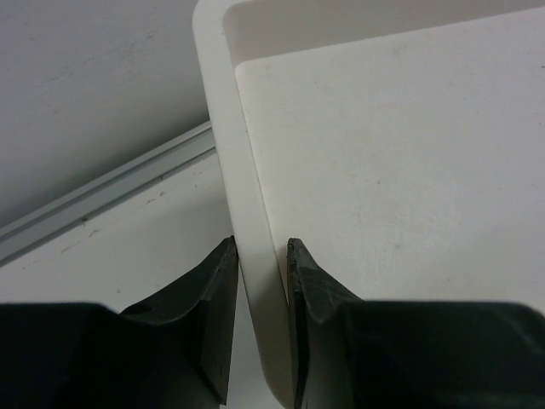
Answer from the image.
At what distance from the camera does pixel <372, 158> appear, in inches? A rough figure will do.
7 in
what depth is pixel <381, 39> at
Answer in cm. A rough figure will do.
18 cm
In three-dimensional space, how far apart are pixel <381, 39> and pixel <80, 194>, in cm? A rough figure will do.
40 cm
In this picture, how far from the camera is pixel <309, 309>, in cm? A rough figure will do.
7 cm
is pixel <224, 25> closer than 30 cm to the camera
Yes
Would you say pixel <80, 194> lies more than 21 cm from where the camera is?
Yes
